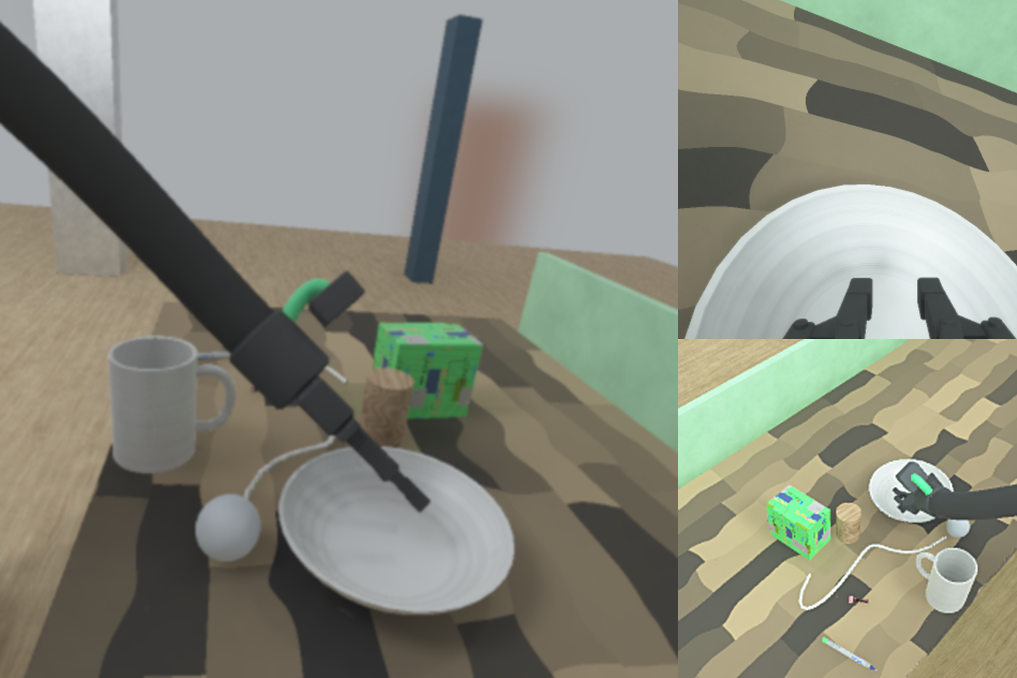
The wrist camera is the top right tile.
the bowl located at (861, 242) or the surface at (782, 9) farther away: The surface at (782, 9)
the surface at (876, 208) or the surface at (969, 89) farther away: The surface at (969, 89)
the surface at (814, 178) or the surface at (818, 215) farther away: The surface at (814, 178)
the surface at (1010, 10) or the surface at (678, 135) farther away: The surface at (1010, 10)
